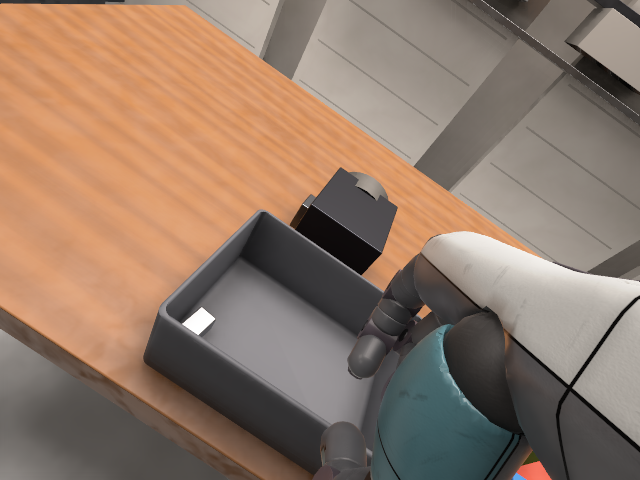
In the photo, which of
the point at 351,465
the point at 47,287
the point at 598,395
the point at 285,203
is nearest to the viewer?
the point at 598,395

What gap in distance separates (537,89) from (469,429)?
110.47 inches

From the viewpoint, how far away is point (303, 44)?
2613mm

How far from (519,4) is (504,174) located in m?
0.941

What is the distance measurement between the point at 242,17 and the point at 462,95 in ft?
5.001

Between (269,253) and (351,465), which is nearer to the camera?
(351,465)

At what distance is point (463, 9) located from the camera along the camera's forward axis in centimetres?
187.7

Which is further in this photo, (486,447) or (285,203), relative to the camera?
(285,203)

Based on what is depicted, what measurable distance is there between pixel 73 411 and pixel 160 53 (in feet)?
3.027

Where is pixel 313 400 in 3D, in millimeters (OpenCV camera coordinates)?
(-7, 177, 377)

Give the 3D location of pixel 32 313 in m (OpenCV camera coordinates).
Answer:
(-0.259, 0.066, 0.309)

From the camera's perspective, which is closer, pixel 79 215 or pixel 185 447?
pixel 185 447

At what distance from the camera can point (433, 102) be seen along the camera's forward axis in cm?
217.1

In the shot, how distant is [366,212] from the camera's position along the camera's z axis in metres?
0.478

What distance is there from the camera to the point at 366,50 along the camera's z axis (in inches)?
84.33

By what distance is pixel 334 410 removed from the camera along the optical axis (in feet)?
1.252

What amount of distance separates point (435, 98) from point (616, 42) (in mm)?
862

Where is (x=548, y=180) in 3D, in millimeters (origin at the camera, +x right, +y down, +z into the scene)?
(1458, -380, 2187)

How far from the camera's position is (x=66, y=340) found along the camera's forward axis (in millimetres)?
308

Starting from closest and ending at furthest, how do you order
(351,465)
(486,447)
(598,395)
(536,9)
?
(598,395)
(486,447)
(351,465)
(536,9)

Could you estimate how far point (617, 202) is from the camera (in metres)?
2.122

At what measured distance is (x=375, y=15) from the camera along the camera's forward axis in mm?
2028

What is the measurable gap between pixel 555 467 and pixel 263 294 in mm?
390
